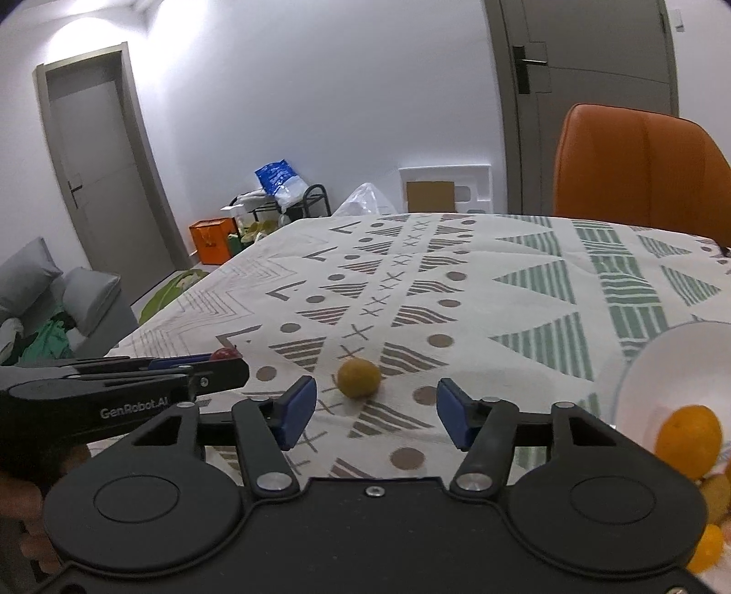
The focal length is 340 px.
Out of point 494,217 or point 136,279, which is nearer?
point 494,217

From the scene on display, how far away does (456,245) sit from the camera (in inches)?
14.33

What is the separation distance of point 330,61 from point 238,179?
1.023 metres

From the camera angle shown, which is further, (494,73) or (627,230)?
(494,73)

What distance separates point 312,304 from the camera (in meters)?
0.317

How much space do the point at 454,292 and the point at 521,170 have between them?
1406 millimetres

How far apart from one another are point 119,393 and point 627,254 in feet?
1.379

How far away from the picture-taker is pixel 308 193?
1743 millimetres

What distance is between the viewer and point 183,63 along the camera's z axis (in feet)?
5.392

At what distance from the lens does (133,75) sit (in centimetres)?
159.9

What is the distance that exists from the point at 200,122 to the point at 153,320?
7.192ft

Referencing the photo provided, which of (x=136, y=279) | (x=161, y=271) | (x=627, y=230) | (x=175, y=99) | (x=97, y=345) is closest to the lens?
(x=627, y=230)

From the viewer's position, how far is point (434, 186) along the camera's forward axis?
1581mm

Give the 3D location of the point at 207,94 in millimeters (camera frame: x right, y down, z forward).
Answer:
(-1111, -1366, 1744)

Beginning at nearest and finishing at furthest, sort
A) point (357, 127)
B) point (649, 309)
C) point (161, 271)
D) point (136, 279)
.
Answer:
point (649, 309) < point (357, 127) < point (136, 279) < point (161, 271)

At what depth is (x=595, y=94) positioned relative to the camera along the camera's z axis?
104.8cm

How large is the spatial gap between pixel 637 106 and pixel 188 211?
303.0 cm

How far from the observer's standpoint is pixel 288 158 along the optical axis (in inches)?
72.79

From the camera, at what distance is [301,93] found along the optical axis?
62.17 inches

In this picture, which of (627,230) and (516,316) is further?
(627,230)

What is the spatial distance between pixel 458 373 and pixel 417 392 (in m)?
0.029

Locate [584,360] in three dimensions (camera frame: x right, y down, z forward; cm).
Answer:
(14.2, 4.0, 19.9)

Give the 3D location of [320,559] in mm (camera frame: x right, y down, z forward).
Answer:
(-8, 37, 39)
